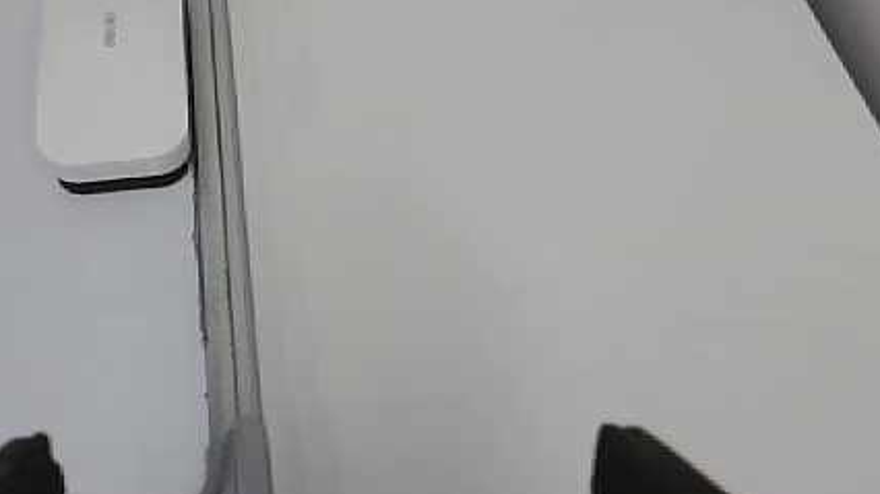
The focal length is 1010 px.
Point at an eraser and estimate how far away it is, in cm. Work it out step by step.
Pixel: (112, 63)
Opposite edges: (38, 71), (187, 67)
Span in pixels = √((187 - 38)² + (71 - 67)²) = 149 px
True span ≈ 6.3 cm
Depth = focal length × true span / span in pixels = 1010 × 6.3 / 149 = 42.7 cm
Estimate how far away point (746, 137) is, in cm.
43.0
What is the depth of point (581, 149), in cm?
42.8
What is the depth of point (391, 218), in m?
0.411
